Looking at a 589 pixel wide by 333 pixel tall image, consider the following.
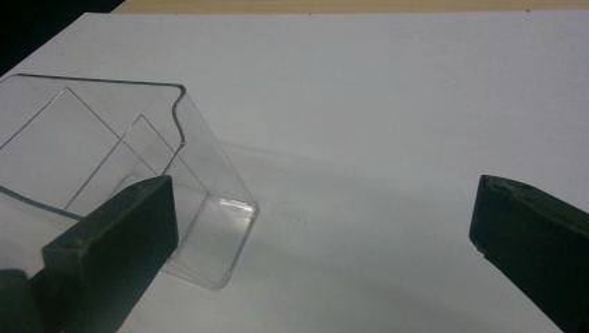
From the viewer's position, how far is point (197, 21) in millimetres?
382

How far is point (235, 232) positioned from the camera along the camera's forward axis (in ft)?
0.64

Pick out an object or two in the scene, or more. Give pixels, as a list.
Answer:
- clear divided organizer (104, 146)

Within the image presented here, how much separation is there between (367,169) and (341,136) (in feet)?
0.12

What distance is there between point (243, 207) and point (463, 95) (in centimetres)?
17.9

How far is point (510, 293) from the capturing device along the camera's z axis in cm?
14.4

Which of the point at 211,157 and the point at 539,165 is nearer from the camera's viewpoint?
the point at 211,157

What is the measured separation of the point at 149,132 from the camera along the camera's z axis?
0.561ft

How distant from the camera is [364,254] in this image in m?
0.17

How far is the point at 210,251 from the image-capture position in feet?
0.63

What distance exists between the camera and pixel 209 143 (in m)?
0.14

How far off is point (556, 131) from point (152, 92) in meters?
0.24

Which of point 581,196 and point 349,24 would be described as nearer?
point 581,196

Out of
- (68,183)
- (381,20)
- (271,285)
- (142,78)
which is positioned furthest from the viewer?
(142,78)

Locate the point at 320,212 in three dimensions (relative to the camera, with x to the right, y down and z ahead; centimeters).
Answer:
(1.7, 3.0, 19.1)

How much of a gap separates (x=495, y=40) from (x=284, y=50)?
0.18 metres

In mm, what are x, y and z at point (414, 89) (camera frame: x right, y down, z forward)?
(94, -60, 235)

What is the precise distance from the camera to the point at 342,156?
0.21m
